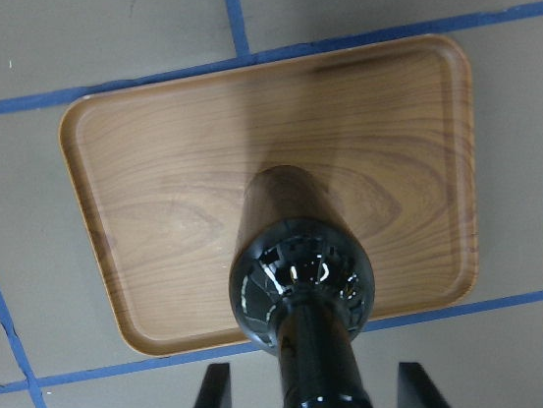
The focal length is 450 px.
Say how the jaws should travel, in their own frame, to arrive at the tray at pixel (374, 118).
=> 2.5 in to the right / 4.6 in up / 8.0 in forward
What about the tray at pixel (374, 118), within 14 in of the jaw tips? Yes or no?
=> yes
